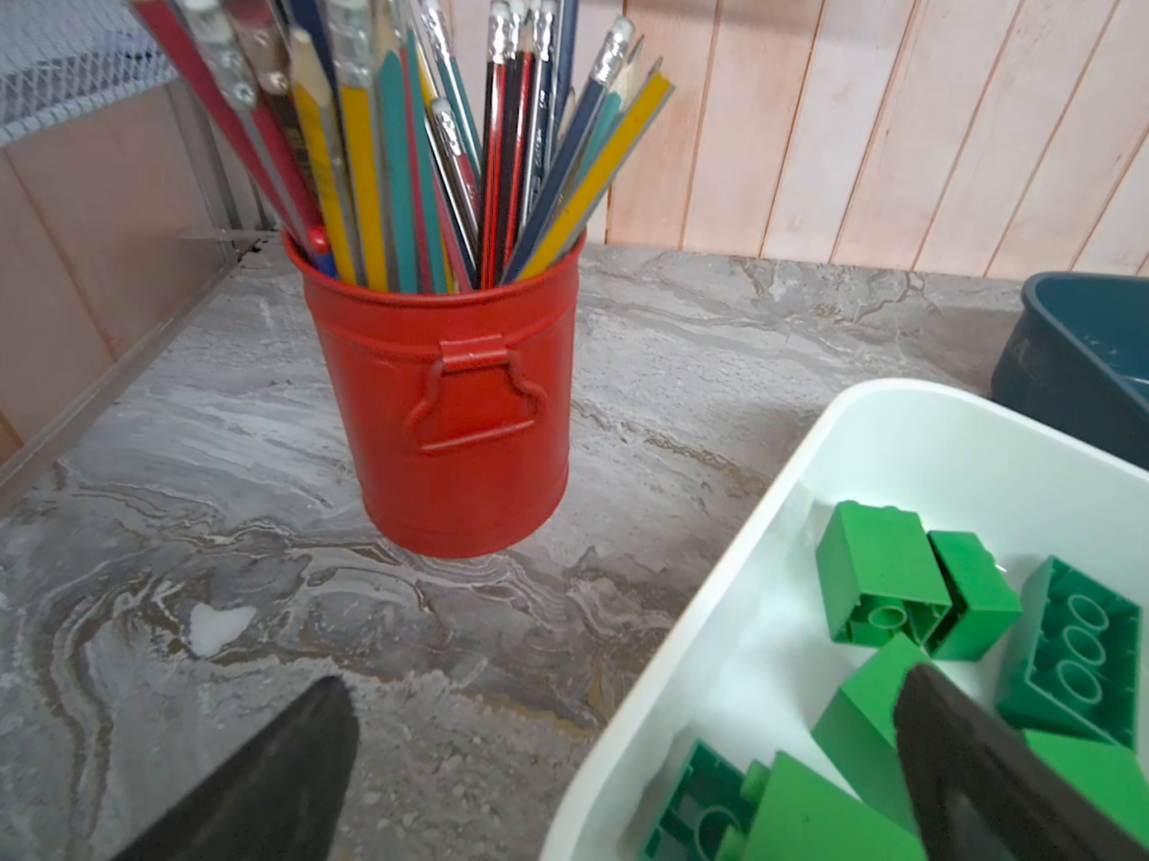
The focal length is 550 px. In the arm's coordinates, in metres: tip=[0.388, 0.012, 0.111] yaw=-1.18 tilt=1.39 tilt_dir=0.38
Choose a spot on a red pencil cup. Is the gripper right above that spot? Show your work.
Red pencil cup: at (457, 403)
Going straight down, the gripper lands at: (604, 785)
Gap right in the picture ≈ -0.049 m
Gap up in the picture ≈ 0.091 m
Picture right, in the arm's axes = (cos(yaw), sin(yaw)) = (cos(-1.18), sin(-1.18)) = (0.381, -0.925)
Picture up, in the arm's axes = (-sin(yaw), cos(yaw)) = (0.925, 0.381)
Move = gap right · picture right + gap up · picture up = -0.049 · (0.381, -0.925) + 0.091 · (0.925, 0.381) = (0.066, 0.080) m
Target = tip + move = (0.388, 0.012) + (0.066, 0.080) = (0.454, 0.092) m
Distance to move = √(0.066² + 0.080²) = 0.104 m
Lined up (within 0.02 m)? 0.104 ≥ 0.02, so no
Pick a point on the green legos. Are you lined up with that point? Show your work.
Green legos: at (886, 584)
Going straight down, the gripper lands at: (604, 785)
Gap right in the picture ≈ 0.099 m
Gap up in the picture ≈ 0.070 m
Picture right, in the arm's axes = (cos(yaw), sin(yaw)) = (cos(-1.18), sin(-1.18)) = (0.381, -0.925)
Picture up, in the arm's axes = (-sin(yaw), cos(yaw)) = (0.925, 0.381)
Move = gap right · picture right + gap up · picture up = 0.099 · (0.381, -0.925) + 0.070 · (0.925, 0.381) = (0.102, -0.065) m
Target = tip + move = (0.388, 0.012) + (0.102, -0.065) = (0.490, -0.053) m
Distance to move = √(0.102² + (-0.065)²) = 0.121 m
Lined up (within 0.02 m)? 0.121 ≥ 0.02, so no
